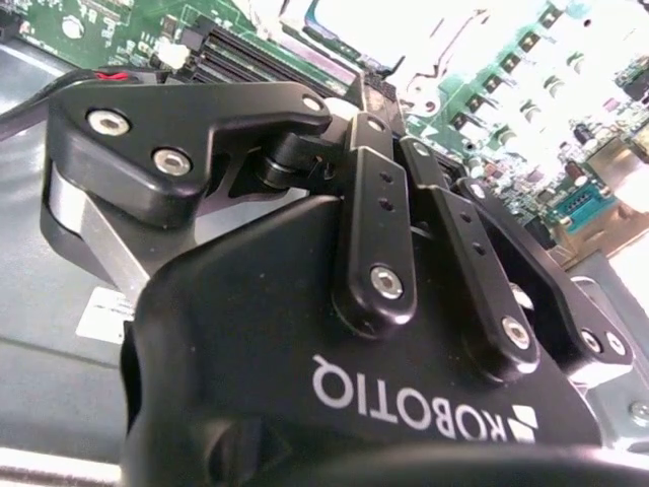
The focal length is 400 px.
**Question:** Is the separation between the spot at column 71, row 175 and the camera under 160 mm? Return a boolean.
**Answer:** True

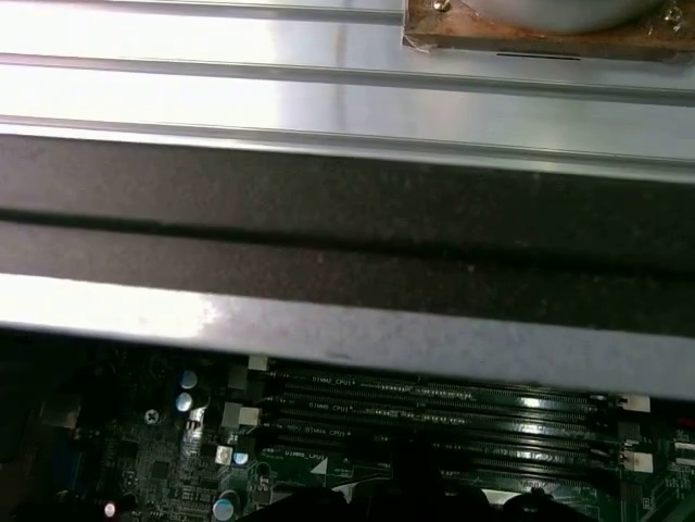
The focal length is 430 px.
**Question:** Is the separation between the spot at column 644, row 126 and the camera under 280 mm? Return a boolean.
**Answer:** True

